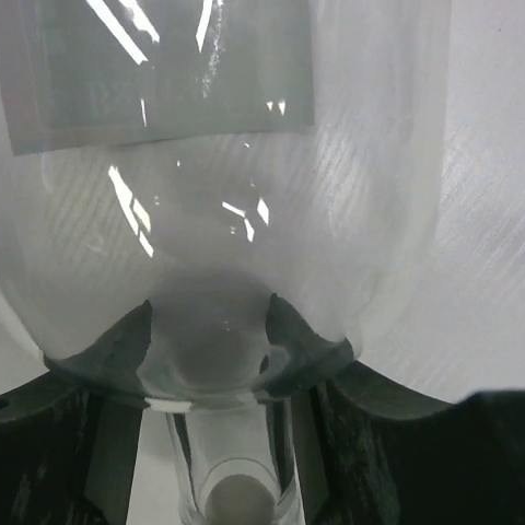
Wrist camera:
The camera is 14 cm above the table.
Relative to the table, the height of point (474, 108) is 0 cm.
